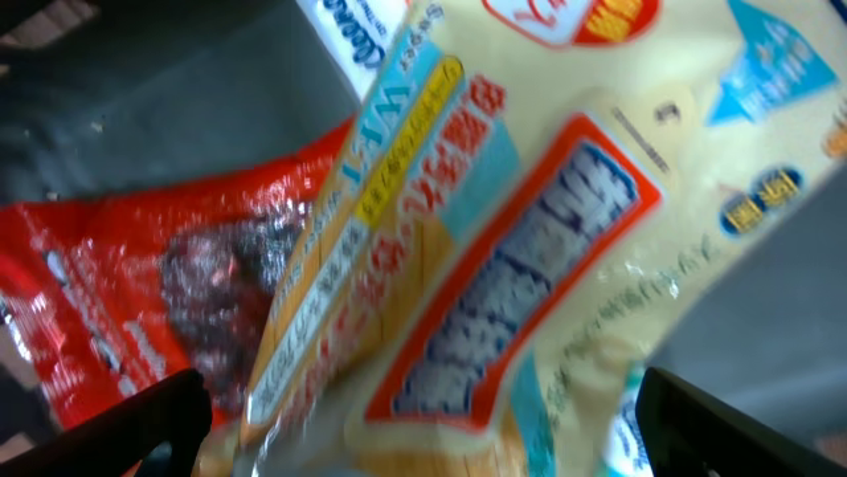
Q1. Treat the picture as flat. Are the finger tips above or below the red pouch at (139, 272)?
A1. The finger tips appear below the red pouch at (139, 272) in the picture.

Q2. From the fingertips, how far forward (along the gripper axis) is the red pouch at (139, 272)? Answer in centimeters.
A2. Around 5.0 cm forward.

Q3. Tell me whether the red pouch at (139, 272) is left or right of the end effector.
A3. Looks like left.

